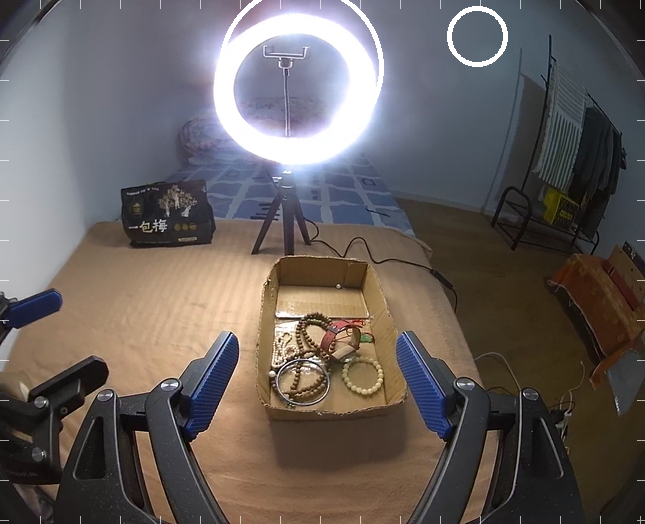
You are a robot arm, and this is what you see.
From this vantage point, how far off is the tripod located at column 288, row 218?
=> Approx. 44.3 cm
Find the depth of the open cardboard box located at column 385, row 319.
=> Approx. 34.8 cm
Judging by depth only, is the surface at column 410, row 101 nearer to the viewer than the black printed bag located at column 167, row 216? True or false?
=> False
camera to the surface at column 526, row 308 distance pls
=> Approx. 91.9 cm
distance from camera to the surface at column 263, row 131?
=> Approx. 35.7 cm
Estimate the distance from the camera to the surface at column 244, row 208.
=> Approx. 71.8 cm
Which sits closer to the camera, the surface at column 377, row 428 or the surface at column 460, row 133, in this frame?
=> The surface at column 377, row 428
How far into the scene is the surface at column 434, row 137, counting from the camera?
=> Approx. 143.8 cm
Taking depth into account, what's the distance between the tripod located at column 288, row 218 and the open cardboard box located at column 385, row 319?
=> Approx. 24.3 cm
